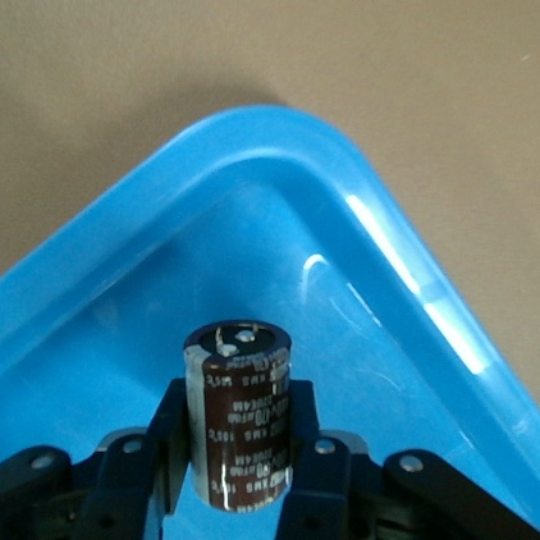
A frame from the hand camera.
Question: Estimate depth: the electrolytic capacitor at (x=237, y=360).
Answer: 0.128 m

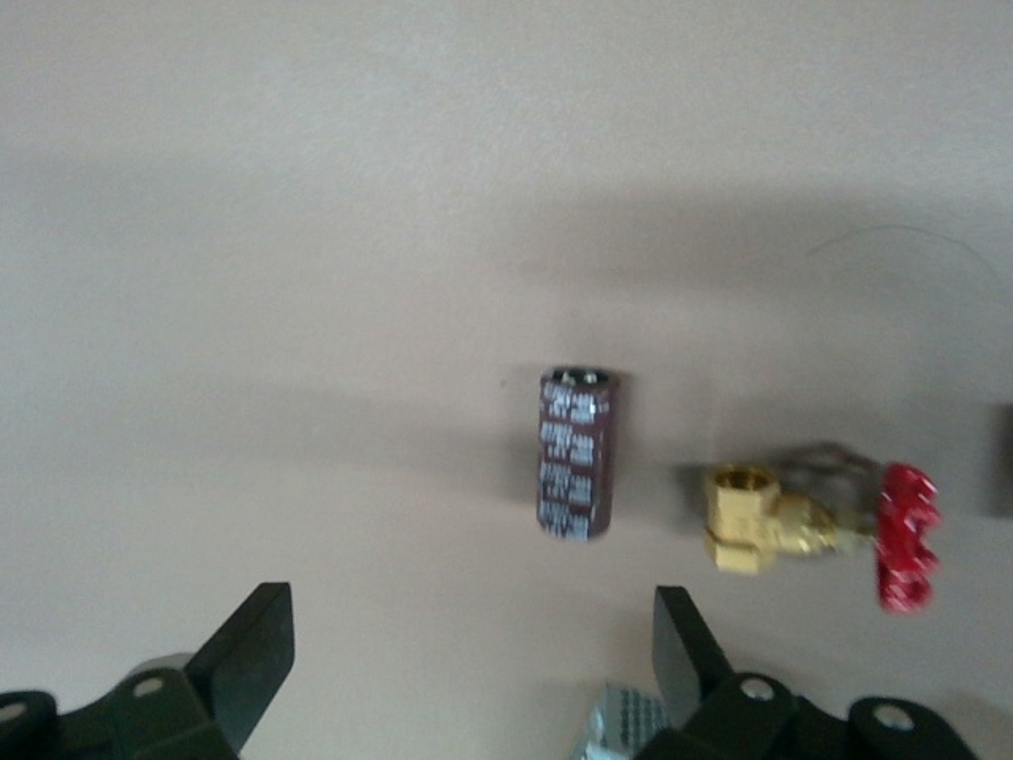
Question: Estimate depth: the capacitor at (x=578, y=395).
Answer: 0.214 m

